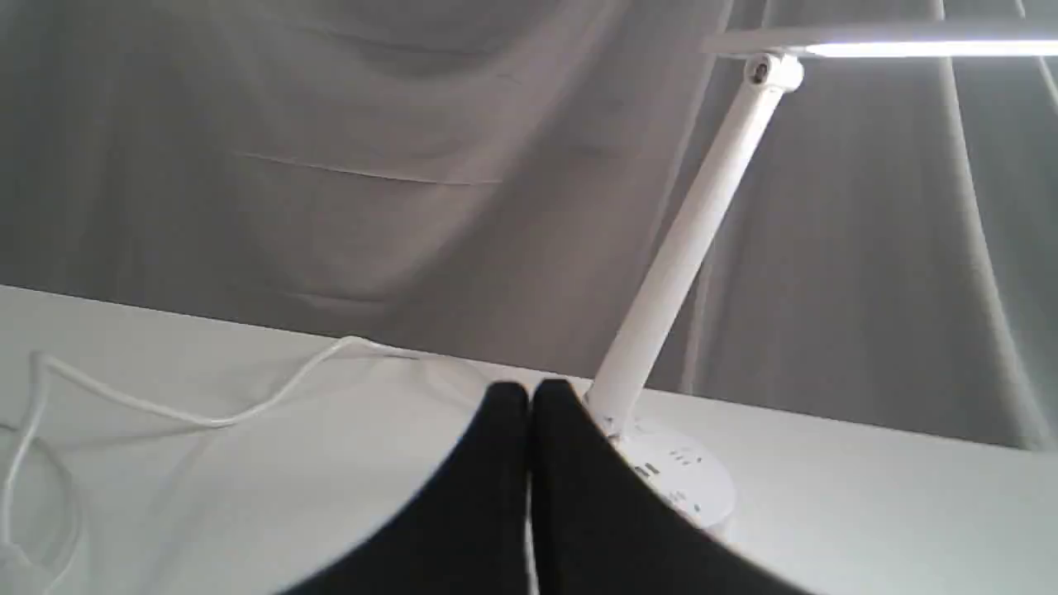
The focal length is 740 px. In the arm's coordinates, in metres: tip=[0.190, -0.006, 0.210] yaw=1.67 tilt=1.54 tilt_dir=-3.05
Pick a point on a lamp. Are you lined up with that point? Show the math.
Lamp: pixel (686, 249)
Spot straight below the gripper: below the picture
Gap right in the picture ≈ 0.126 m
Gap up in the picture ≈ 0.340 m
Picture right, in the arm's axes = (cos(yaw), sin(yaw)) = (cos(1.67), sin(1.67)) = (-0.099, 0.995)
Picture up, in the arm's axes = (-sin(yaw), cos(yaw)) = (-0.995, -0.099)
Move = gap right × picture right + gap up × picture up = 0.126 × (-0.099, 0.995) + 0.340 × (-0.995, -0.099) = (-0.351, 0.092) m
Goal = tip + move = (0.190, -0.006) + (-0.351, 0.092) = (-0.161, 0.086) m
Distance to move = √((-0.351)² + 0.092²) = 0.363 m
Lined up (within 0.02 m)? 0.363 ≥ 0.02, so no
